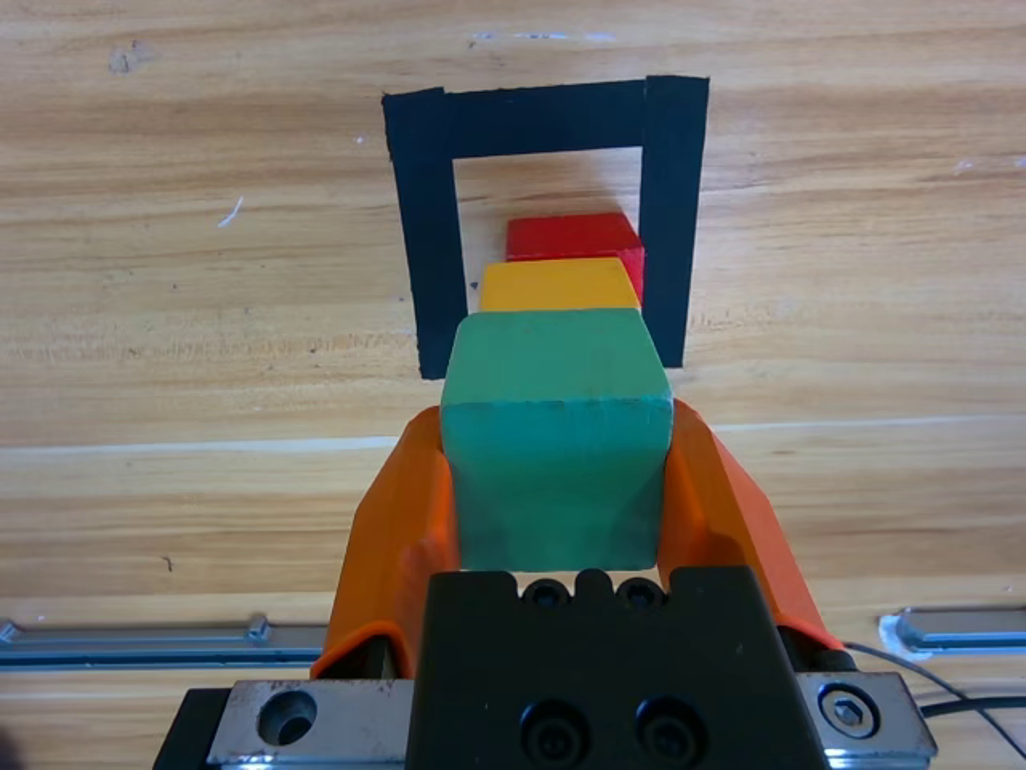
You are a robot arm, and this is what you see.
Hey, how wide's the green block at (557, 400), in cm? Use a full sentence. Side to side, the width of the green block at (557, 400) is about 4.1 cm.
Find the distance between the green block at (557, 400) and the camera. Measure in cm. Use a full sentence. In camera coordinates, the green block at (557, 400) has a depth of 11.0 cm.
